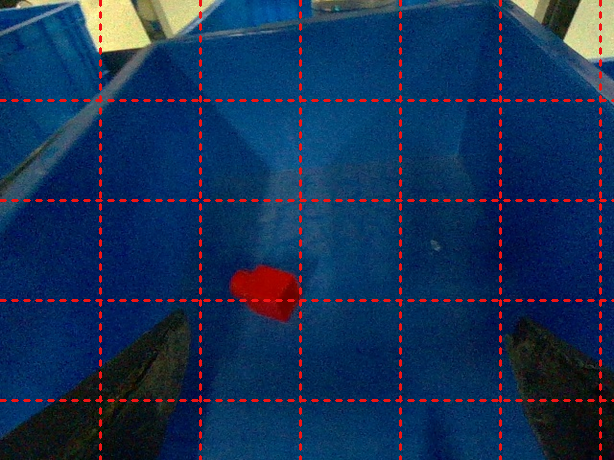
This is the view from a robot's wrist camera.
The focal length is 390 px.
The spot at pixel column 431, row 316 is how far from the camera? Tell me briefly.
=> Approximately 12.7 inches.
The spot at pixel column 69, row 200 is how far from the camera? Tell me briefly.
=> Around 9.6 inches.
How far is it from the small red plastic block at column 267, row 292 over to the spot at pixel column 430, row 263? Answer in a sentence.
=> It comes to 6.1 inches.
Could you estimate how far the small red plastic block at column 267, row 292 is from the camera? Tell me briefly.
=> 12.5 inches from the camera.
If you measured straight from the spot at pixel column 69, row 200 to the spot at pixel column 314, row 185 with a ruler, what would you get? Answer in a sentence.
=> I'd say 10.7 inches.
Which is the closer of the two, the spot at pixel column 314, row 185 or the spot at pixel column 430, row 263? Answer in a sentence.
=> The nearer one is the spot at pixel column 430, row 263.
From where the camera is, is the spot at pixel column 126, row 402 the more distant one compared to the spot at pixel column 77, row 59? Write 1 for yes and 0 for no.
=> 0
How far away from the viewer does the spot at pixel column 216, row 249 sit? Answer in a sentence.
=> The spot at pixel column 216, row 249 sits about 16.0 inches away.
